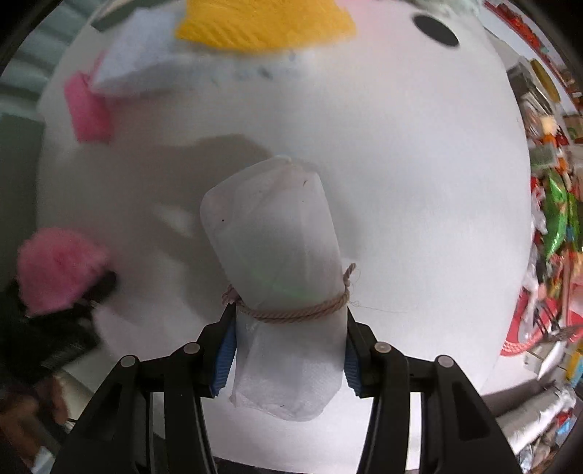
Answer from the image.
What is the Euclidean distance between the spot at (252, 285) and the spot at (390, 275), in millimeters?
113 mm
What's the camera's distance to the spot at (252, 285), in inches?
3.3 in
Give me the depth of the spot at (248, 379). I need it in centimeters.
8.7 cm
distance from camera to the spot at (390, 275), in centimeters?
15.3 cm
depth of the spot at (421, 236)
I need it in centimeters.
14.9 cm
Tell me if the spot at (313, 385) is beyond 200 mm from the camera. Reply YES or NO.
NO
